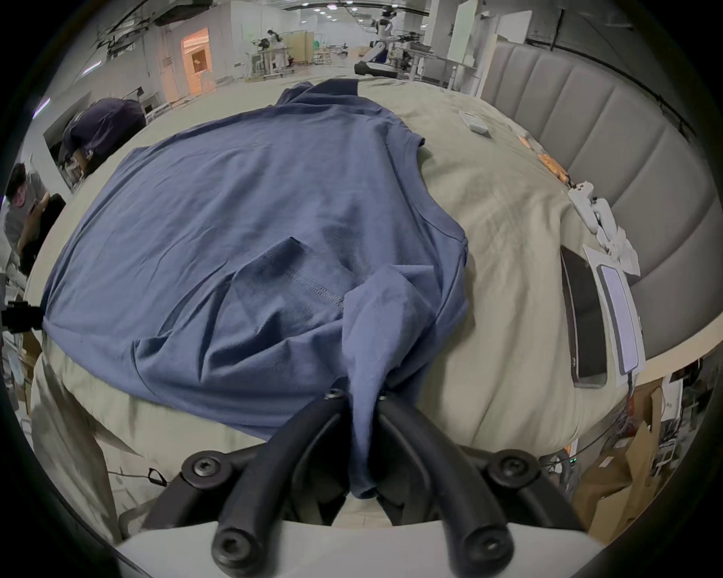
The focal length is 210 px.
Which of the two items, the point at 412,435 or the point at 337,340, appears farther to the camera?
the point at 337,340

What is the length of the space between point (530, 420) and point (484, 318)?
0.09 metres

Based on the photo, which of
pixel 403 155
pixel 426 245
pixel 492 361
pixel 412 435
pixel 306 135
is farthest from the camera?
pixel 306 135

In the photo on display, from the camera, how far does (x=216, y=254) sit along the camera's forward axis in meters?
0.14

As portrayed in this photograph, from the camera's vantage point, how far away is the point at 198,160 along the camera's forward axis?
8.34 inches

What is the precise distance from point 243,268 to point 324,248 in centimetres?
5.9

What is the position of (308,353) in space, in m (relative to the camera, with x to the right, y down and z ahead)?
(-0.029, 0.035, 0.110)

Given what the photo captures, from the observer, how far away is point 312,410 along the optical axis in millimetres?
75

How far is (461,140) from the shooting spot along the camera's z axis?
285 mm

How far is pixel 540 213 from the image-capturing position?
21.6 cm

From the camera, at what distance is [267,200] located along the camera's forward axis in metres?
0.18

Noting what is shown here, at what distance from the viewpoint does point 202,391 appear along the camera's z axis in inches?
3.82

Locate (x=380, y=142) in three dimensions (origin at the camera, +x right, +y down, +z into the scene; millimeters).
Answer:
(22, -179, 220)

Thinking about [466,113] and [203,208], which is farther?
[466,113]

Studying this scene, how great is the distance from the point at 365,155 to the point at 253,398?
24.9 centimetres

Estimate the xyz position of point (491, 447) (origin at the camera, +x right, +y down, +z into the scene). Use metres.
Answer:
(0.088, 0.108, 0.101)

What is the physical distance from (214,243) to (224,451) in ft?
0.51

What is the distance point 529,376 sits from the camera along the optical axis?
0.401 feet

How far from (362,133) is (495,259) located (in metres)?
0.23

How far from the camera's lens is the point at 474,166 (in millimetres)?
242

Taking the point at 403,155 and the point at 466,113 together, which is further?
the point at 466,113

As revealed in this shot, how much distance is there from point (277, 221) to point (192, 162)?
8.79 inches

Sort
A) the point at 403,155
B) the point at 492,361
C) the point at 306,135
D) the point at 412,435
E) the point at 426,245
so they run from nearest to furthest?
the point at 412,435
the point at 492,361
the point at 426,245
the point at 403,155
the point at 306,135
